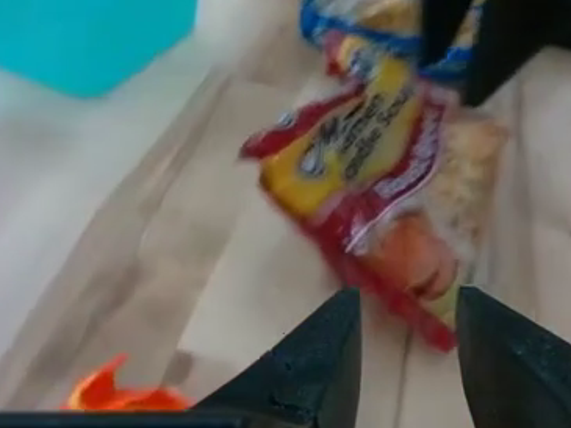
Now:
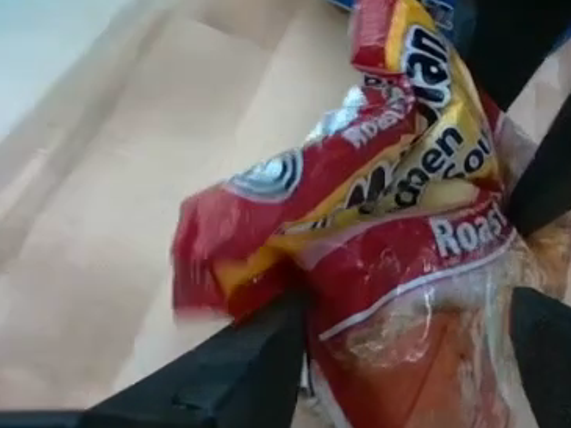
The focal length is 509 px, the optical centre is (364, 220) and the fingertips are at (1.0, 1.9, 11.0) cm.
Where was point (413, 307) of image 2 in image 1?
[387, 220]
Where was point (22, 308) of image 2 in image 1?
[165, 235]
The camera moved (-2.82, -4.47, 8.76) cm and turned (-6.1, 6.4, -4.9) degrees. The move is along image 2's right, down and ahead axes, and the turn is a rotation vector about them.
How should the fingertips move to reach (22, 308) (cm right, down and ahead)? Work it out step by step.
Same point in image 1: (165, 235)
Lens distortion: small
Without the rotation = (165, 235) rotated by (6.1, -6.4, 4.9) degrees = (97, 160)
Shift in y = 160 − 308 = -148 px
Pixels from centre = 160 − 220 = -60 px
Depth = (focal length × move down − pixels from centre × move ahead) / shift = (509 × (-4.47) − (-60) × 8.76) / (-148) = (-2275.23 − (-525.6)) / (-148) = -1749.63 / (-148) = 11.8 cm
Right of the camera = (x − centre x) × depth / focal length = (22 − 364) × 11.8 / 509 = -7.9 cm
Down from the camera = (y − centre y) × depth / focal length = (308 − 220) × 11.8 / 509 = 2.0 cm
From the fingertips = (right, down, depth) − fingertips = (-7.9, 2.0, 11.8) − (1.0, 1.9, 11.0) = (-8.9, 0.1, 0.8) cm
Between the fingers? no
